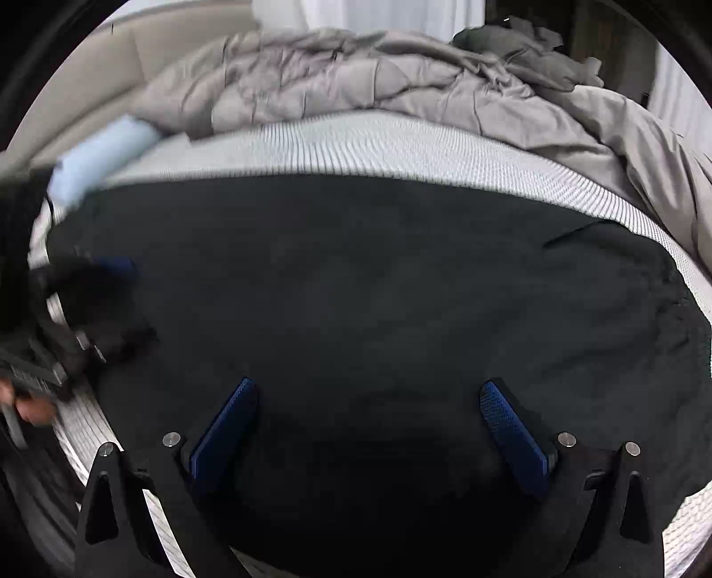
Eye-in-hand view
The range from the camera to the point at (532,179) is 31.7 centimetres.
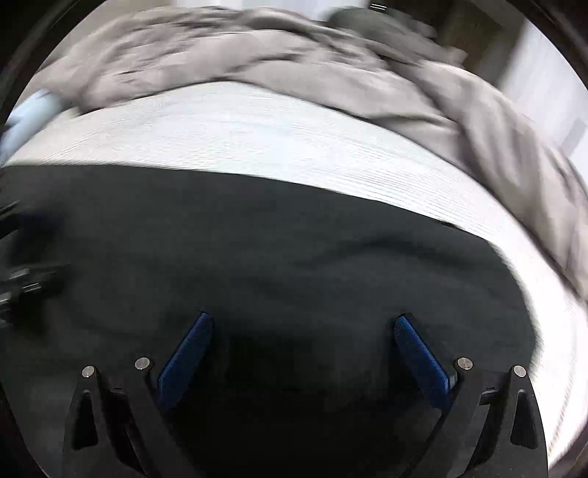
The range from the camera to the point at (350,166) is 25.8 centimetres.
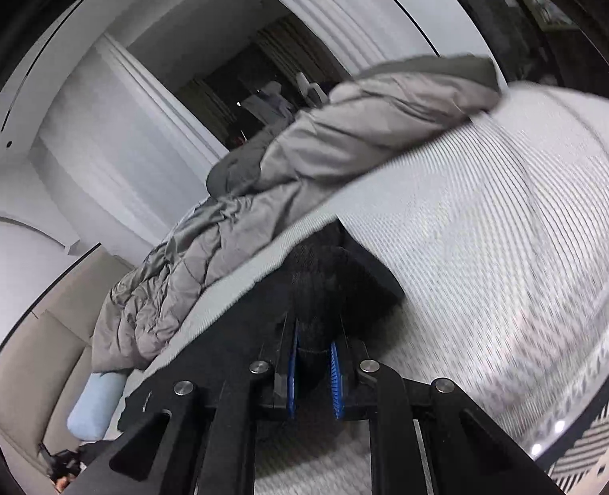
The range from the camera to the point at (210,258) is 79.3 centimetres.
